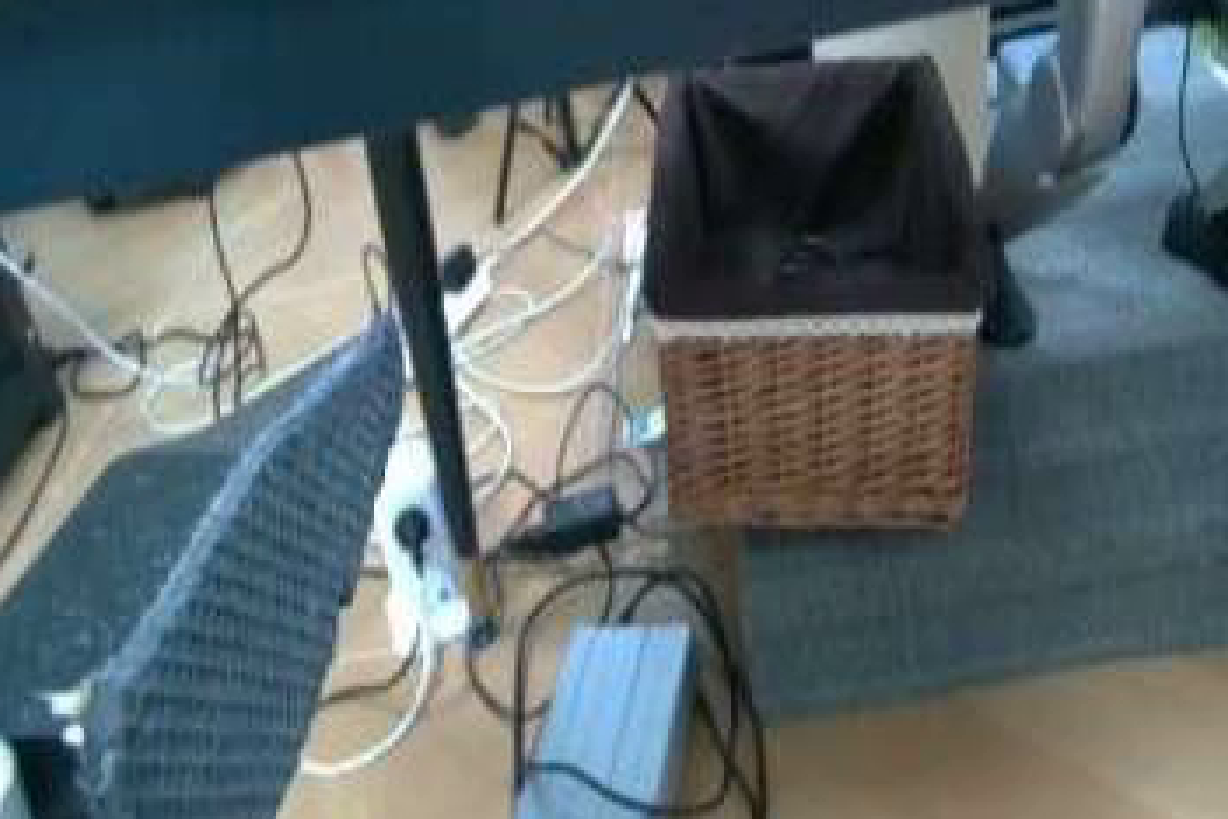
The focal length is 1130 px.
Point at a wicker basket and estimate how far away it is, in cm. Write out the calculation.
Pixel: (799, 421)
Opposite edges: (669, 421), (970, 421)
Size in pixels = 970 - 669 = 301 px
True size ≈ 28.4 cm
Distance = focal length × true size / size in pixels = 1130 × 28.4 / 301 = 106.6 cm
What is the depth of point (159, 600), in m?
0.062
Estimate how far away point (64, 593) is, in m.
0.063
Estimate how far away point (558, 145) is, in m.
2.199
